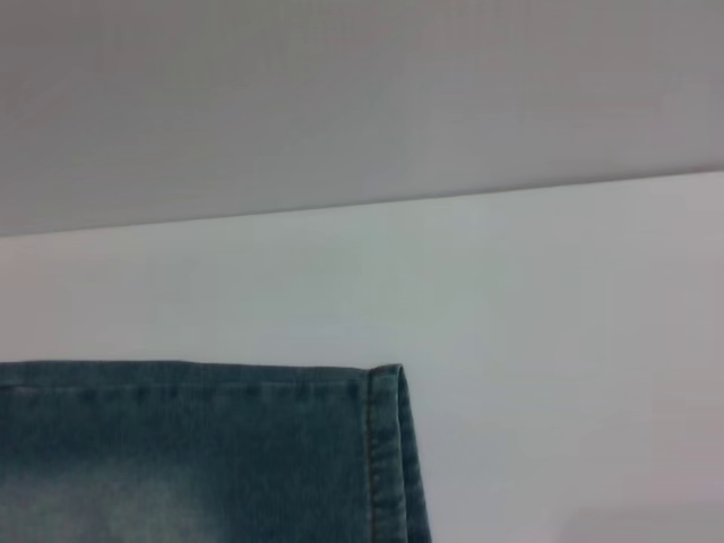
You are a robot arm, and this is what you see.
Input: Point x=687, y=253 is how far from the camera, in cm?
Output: 41.8 cm
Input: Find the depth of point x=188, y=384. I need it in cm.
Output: 38.1 cm
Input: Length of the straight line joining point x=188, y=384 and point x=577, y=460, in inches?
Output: 8.2 in
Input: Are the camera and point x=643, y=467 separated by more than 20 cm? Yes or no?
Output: Yes
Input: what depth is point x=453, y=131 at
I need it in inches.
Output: 17.3 in
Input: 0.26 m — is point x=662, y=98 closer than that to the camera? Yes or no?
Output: No
